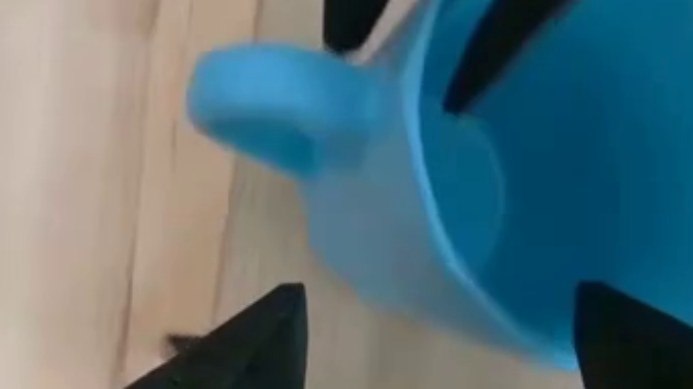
to point at the blue mug seen at (557, 172) how must the gripper move in left right and up down right: 3.4cm, then up: 0.1cm
how much further forward from fingertips to the blue mug seen at (557, 172) 6.6cm
